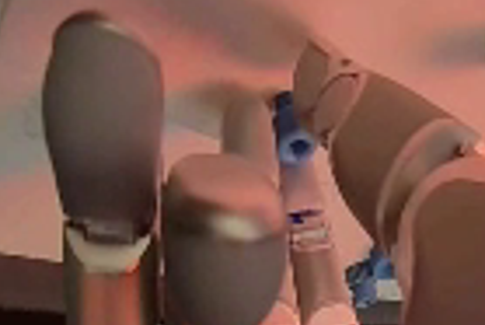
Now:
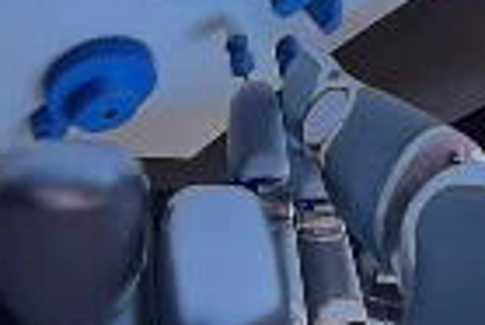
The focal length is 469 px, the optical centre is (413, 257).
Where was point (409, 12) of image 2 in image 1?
out of view
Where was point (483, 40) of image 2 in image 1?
out of view
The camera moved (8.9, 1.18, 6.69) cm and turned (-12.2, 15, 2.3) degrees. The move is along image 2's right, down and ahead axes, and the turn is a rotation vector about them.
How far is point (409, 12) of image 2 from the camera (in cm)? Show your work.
Same point in image 1: out of view, so can't triangulate
Estimated depth ≈ 32.6 cm
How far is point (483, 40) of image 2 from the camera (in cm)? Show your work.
Same point in image 1: out of view, so can't triangulate
Estimated depth ≈ 44.0 cm
